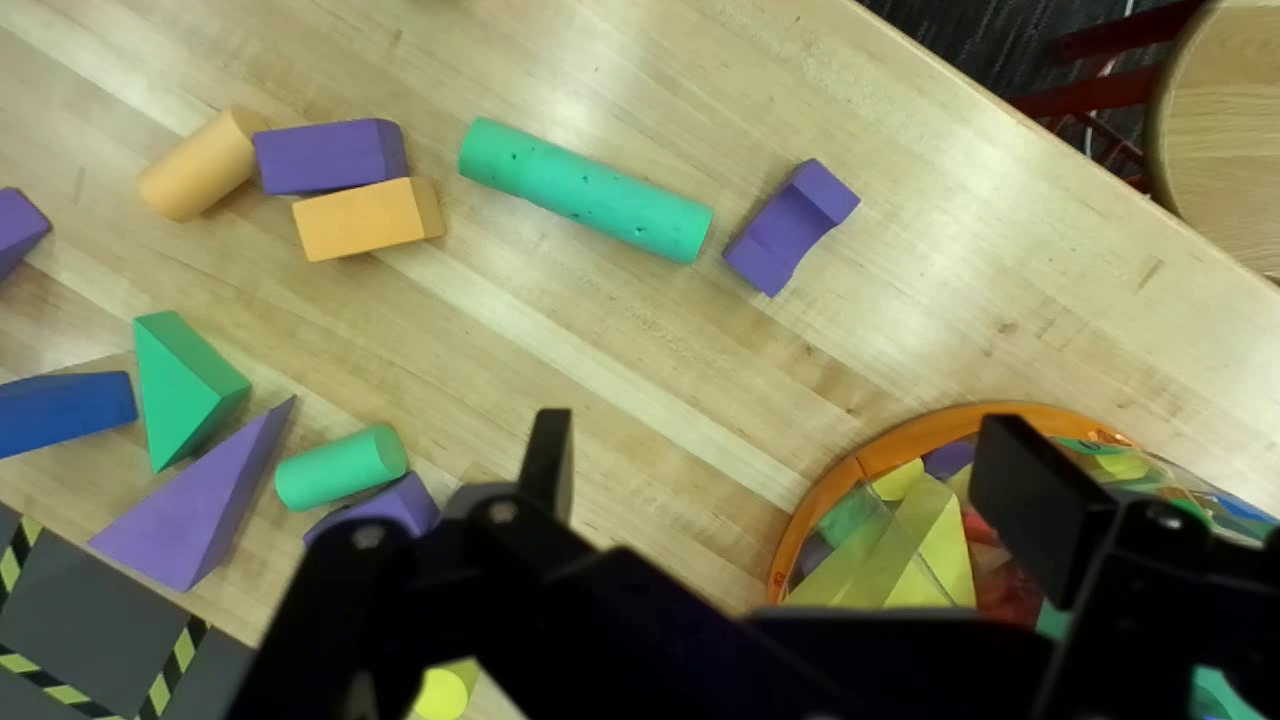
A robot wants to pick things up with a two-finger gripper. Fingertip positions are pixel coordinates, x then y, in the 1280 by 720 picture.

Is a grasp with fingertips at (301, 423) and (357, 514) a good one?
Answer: Yes

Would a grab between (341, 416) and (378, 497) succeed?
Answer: No

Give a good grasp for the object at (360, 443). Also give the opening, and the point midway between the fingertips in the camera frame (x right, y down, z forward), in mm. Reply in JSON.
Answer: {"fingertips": [[342, 405], [345, 518]], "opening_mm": 81, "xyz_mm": [-202, 69, 502]}

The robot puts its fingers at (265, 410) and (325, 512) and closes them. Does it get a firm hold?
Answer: No

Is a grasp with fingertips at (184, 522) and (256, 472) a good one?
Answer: No

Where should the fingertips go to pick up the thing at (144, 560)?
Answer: [[187, 460], [252, 533]]

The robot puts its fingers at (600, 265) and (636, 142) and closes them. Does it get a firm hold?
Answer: Yes

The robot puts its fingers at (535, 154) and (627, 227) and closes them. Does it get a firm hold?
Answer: No

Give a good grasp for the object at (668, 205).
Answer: [[571, 236], [604, 147]]

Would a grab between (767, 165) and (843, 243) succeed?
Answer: Yes

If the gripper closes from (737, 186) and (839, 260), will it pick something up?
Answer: Yes

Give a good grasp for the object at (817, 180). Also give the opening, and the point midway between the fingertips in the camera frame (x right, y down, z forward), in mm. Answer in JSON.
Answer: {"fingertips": [[749, 196], [818, 258]], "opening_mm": 59, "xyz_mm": [91, -85, 461]}

